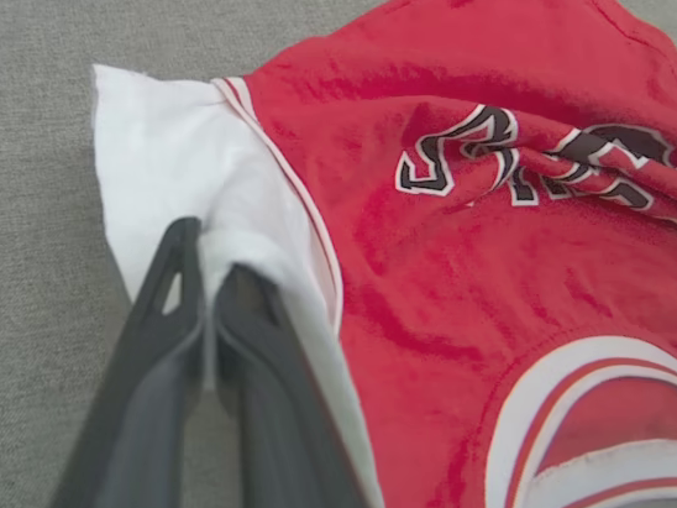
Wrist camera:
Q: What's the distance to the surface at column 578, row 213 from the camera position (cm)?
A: 28.9 centimetres, roughly.
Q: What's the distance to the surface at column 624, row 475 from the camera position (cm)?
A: 26.3 centimetres, roughly.
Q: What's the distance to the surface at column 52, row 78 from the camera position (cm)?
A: 20.5 centimetres, roughly.
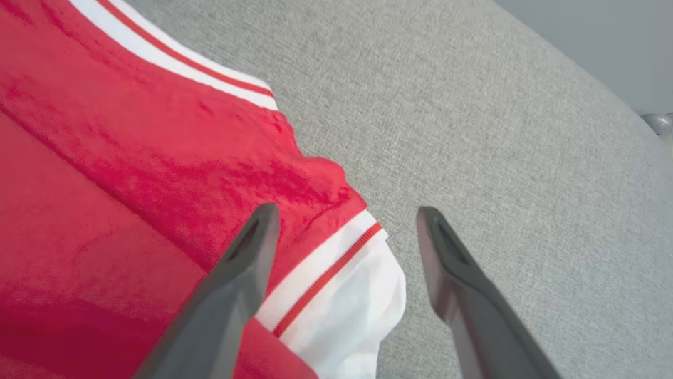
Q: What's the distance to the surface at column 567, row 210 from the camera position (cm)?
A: 21.7 centimetres, roughly.
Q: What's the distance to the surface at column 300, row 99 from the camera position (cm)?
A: 16.3 centimetres, roughly.
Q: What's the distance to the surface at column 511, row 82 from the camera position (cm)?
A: 22.1 centimetres, roughly.
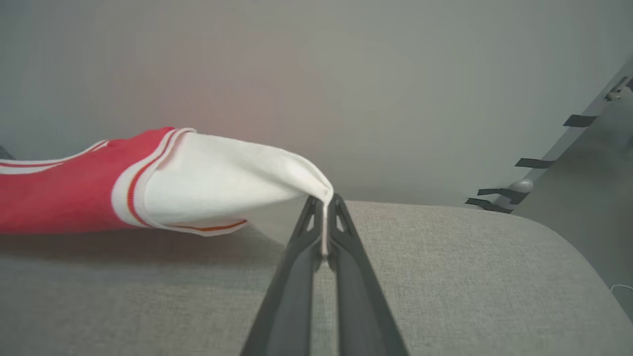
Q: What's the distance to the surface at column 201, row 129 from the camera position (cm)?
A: 41.1 centimetres, roughly.
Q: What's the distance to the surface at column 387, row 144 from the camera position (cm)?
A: 41.9 centimetres, roughly.
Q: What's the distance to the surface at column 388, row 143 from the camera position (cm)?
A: 41.9 centimetres, roughly.
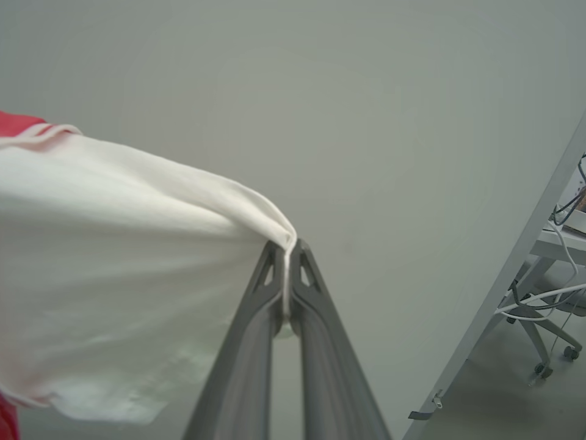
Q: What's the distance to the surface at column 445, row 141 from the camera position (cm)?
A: 37.8 centimetres, roughly.
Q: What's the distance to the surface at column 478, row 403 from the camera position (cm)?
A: 122.2 centimetres, roughly.
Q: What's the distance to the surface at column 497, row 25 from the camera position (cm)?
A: 33.7 centimetres, roughly.
